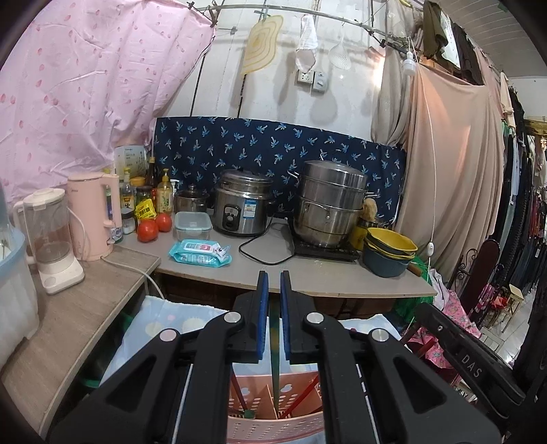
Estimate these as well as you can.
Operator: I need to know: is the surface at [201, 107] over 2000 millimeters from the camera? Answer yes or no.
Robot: no
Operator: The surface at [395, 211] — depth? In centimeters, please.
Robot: The surface at [395, 211] sits about 103 centimeters away.
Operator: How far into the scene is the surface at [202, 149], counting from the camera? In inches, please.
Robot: 41 inches or so.
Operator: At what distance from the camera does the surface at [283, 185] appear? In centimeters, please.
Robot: 111 centimeters or so.
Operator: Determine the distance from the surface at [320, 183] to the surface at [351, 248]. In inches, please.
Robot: Roughly 13 inches.
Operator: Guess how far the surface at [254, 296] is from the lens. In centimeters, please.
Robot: 10 centimeters.
